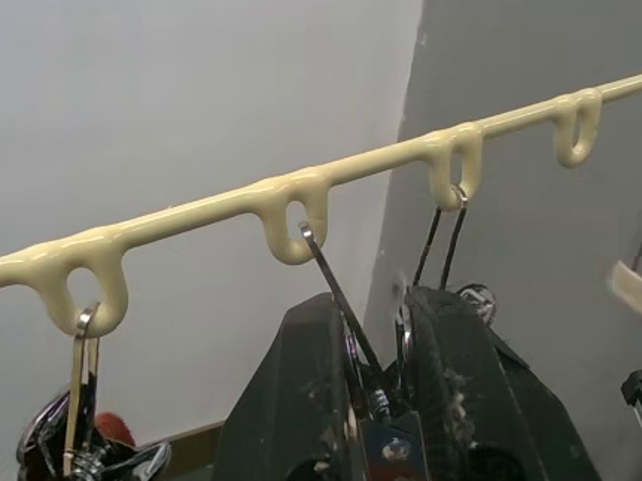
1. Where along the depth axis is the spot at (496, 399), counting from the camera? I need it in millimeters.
69 millimeters
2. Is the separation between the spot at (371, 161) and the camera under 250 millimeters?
Yes
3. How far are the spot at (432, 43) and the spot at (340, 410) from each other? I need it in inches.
31.9 inches
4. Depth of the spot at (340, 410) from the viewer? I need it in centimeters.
7.0 centimeters
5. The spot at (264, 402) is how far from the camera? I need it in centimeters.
7.3 centimeters
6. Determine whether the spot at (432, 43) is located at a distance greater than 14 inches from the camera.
Yes
